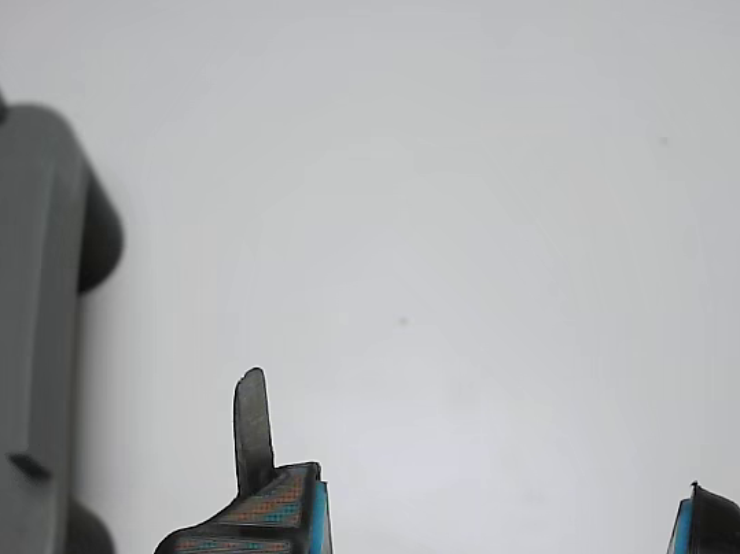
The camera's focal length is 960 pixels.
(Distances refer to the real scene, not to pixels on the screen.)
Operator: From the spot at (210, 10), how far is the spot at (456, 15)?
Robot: roughly 104 mm
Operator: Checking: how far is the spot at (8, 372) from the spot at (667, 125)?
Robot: roughly 248 mm
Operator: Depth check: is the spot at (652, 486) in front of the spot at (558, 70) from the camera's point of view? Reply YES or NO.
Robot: YES
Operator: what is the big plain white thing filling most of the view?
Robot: a white flat surface
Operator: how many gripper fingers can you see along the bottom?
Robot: two fingers
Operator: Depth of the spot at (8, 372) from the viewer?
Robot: roughly 246 mm
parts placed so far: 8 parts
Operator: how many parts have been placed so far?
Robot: 8 parts have been placed so far.
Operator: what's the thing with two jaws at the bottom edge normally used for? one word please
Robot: gripping
